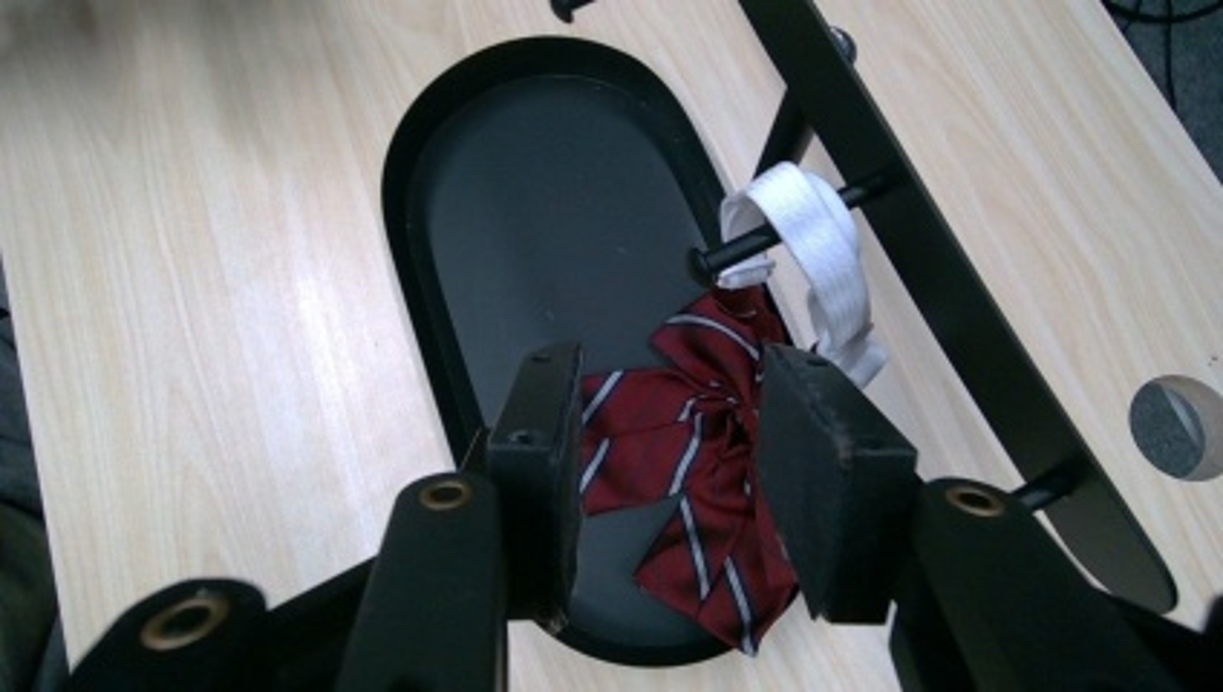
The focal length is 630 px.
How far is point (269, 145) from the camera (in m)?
0.339
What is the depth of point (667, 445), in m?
0.293
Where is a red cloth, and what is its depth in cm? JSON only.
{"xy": [667, 416], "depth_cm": 29.7}
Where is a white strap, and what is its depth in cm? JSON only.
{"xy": [788, 197], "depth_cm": 11.9}
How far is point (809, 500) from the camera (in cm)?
7.9
